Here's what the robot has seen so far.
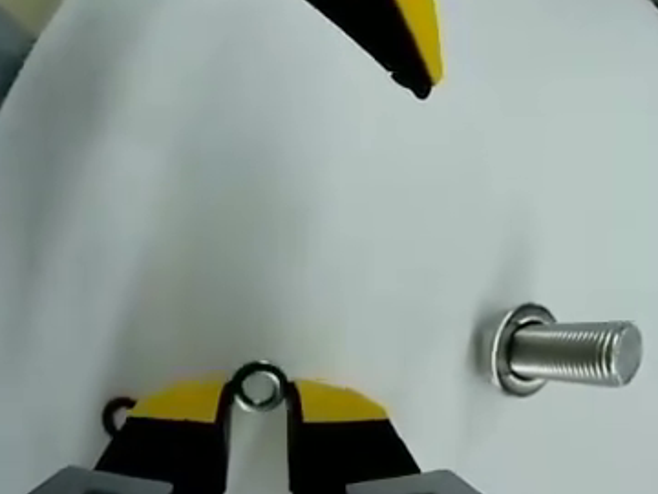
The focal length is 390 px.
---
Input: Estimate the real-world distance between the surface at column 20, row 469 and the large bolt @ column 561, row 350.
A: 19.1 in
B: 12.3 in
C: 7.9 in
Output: C
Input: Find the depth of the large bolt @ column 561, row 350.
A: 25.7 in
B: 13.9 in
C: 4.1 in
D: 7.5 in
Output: C
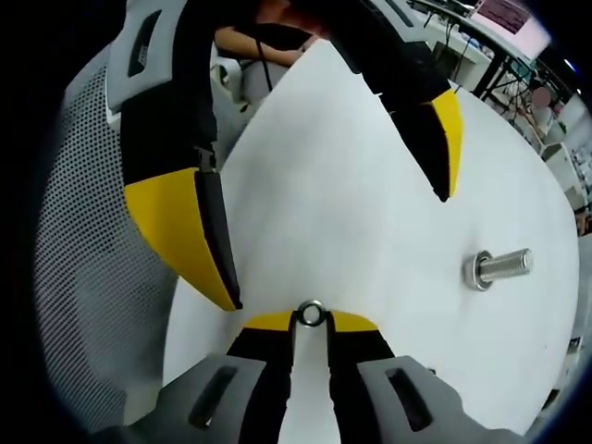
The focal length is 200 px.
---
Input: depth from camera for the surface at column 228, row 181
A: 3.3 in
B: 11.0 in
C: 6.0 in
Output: C
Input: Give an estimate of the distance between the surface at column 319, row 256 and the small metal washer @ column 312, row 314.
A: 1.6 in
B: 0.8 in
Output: A
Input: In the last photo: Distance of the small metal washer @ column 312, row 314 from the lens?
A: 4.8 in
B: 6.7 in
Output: A
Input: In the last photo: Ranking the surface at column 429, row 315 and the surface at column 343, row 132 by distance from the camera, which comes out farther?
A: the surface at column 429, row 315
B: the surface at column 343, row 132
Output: B
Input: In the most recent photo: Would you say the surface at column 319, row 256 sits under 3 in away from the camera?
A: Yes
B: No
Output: B
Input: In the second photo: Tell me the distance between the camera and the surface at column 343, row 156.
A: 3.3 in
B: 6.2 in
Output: B
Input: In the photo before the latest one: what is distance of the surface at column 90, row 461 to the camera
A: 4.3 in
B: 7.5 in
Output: A
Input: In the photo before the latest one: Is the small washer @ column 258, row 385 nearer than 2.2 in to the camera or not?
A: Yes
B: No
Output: B
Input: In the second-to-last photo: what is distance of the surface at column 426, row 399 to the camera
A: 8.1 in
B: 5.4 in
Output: B
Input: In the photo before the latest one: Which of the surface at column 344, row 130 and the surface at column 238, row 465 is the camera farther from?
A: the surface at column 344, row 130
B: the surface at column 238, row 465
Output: A
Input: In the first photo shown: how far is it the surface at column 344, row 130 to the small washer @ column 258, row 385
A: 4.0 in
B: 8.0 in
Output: A
